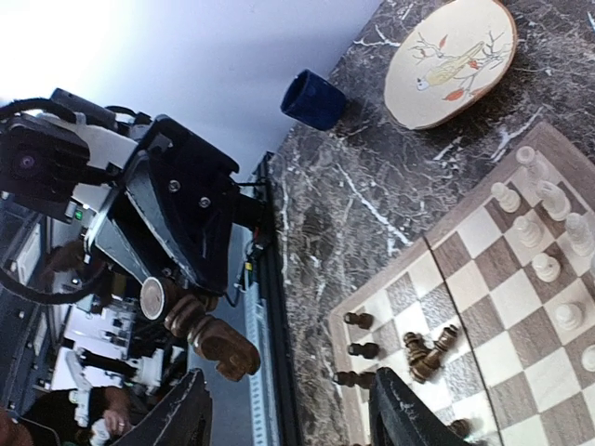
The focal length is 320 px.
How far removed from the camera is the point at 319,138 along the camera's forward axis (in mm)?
571

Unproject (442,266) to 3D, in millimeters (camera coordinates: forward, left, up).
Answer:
(234, -124, -34)

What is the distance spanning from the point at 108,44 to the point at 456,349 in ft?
2.651

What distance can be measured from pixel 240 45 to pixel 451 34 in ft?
1.471

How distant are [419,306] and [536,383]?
118mm

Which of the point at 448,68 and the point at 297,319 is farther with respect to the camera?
the point at 297,319

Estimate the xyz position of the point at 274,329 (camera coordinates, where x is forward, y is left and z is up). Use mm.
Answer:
(480, 22, -165)

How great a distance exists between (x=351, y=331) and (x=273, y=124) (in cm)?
58.6

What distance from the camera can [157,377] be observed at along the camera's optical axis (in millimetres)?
969

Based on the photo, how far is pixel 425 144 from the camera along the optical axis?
0.330 m

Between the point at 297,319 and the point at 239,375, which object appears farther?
the point at 297,319

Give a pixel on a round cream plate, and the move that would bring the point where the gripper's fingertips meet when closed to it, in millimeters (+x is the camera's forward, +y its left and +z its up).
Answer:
(452,58), offset (216, -194, 249)

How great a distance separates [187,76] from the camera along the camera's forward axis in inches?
25.51

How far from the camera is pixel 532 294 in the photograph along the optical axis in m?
0.161

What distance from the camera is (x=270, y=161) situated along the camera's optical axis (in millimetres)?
765

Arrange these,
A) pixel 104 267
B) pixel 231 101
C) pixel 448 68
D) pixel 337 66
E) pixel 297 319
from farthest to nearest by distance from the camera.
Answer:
1. pixel 231 101
2. pixel 337 66
3. pixel 297 319
4. pixel 448 68
5. pixel 104 267

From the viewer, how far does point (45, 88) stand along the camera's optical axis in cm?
60.2

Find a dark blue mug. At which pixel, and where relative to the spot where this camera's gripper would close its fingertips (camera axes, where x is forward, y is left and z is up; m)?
(313, 99), offset (0.407, -0.041, 0.257)

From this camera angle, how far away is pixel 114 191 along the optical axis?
0.166m
